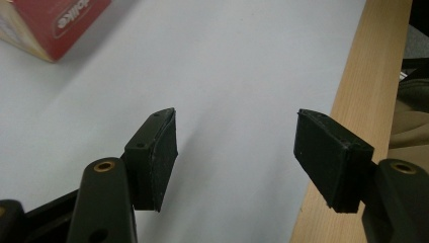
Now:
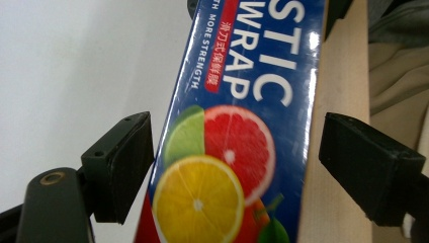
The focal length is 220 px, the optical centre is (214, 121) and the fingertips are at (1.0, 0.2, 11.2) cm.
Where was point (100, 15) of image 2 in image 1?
out of view
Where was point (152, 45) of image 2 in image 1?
out of view
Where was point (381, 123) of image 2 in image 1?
[398, 156]
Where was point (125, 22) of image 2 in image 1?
out of view
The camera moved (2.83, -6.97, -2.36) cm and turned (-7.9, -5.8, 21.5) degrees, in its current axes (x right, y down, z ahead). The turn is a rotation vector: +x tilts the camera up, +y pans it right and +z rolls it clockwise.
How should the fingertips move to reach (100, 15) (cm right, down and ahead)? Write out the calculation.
In image 1: out of view, so can't triangulate
Depth by eye ~ 20.6 cm
Right of the camera = (x - centre x) * depth / focal length = (100 - 214) * 20.6 / 220 = -10.7 cm
Down from the camera = (y - centre y) * depth / focal length = (15 - 121) * 20.6 / 220 = -9.9 cm
Offset = (right, down, depth) - fingertips = (-10.7, -9.9, 20.6) - (1.0, 0.2, 11.2) = (-11.7, -10.1, 9.4) cm
If I closed now, would that point be between the fingertips? no
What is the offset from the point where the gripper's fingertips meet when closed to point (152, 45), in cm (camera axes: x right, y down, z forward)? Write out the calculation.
In image 1: out of view, so can't triangulate
Depth by eye ~ 19.9 cm
Right of the camera ~ -5.7 cm
Down from the camera ~ -7.0 cm
Offset = (right, down, depth) - fingertips = (-5.7, -7.0, 19.9) - (1.0, 0.2, 11.2) = (-6.7, -7.2, 8.7) cm
If I closed now, would that point be between the fingertips? no
